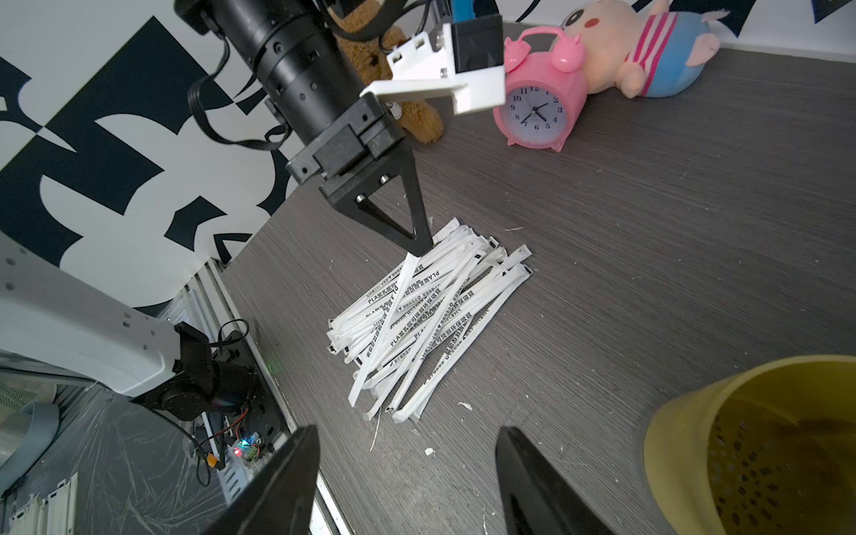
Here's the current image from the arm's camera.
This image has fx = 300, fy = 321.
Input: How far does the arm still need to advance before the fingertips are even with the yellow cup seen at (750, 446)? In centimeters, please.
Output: Still 8.6cm.
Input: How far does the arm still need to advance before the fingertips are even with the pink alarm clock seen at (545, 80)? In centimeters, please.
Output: Still 32.6cm.
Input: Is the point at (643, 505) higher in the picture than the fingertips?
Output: No.
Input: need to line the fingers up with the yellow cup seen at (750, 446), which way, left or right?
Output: right
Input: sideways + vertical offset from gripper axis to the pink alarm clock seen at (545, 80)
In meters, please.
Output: It's 0.146m to the right and 0.114m up.
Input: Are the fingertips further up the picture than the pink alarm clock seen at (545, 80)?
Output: No.
